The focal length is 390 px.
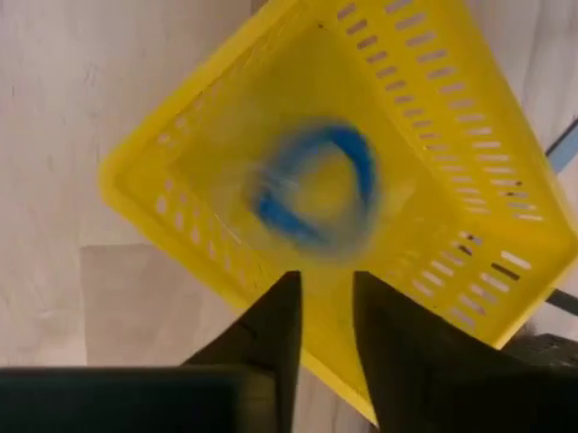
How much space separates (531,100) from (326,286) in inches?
5.73

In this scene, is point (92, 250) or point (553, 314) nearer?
point (92, 250)

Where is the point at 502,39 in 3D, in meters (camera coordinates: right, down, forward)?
(0.104, -0.087, 0.188)

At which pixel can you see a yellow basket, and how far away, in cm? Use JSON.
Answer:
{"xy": [442, 181], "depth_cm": 18.9}

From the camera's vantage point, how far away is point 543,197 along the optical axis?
0.15 meters

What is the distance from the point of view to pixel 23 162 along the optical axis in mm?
141

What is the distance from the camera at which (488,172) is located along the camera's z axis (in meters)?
0.16

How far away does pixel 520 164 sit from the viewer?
0.15m

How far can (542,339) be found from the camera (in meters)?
0.24

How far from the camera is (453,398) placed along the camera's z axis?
5.6 centimetres

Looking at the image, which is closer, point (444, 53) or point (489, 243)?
point (444, 53)

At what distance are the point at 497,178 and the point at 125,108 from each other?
0.15m

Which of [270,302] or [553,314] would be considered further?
[553,314]

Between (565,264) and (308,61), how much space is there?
0.440 ft

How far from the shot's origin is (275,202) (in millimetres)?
171

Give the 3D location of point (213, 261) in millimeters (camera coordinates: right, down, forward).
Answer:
(-23, 14, 118)

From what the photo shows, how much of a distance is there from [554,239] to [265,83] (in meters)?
0.14

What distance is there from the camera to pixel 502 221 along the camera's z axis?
17.8 centimetres
